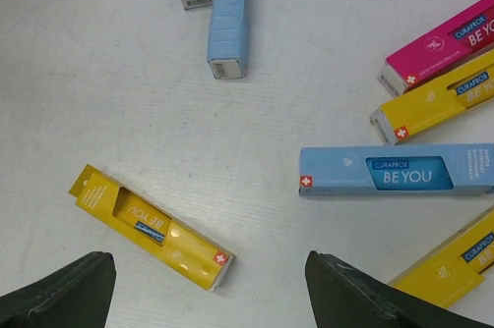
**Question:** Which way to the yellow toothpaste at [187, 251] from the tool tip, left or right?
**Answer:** Left

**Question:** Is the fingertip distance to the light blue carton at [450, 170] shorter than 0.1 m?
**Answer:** Nope

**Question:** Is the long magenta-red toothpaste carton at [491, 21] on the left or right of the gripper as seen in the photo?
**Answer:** Right

